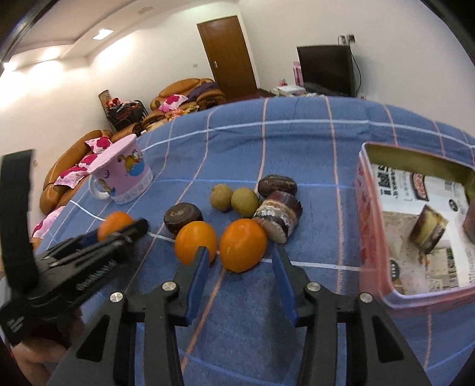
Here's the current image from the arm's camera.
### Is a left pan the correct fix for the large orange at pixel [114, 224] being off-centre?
yes

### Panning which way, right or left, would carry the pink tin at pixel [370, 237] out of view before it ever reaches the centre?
left

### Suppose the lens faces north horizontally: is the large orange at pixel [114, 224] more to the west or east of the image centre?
west

